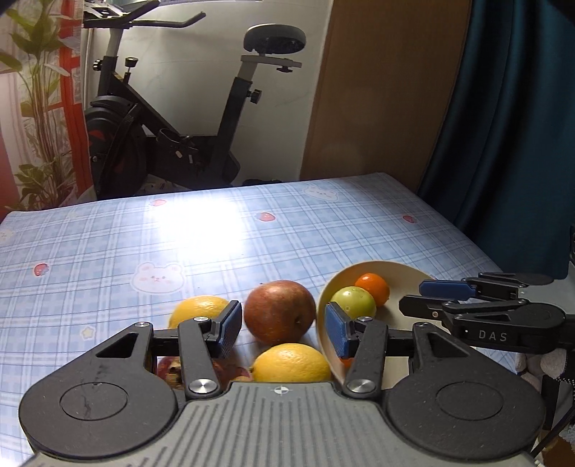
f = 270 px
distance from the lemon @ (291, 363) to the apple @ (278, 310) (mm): 49
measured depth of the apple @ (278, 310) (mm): 219
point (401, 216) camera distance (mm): 475
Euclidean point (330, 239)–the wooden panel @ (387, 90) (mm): 397
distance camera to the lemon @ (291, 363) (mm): 183
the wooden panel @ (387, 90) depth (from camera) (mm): 506
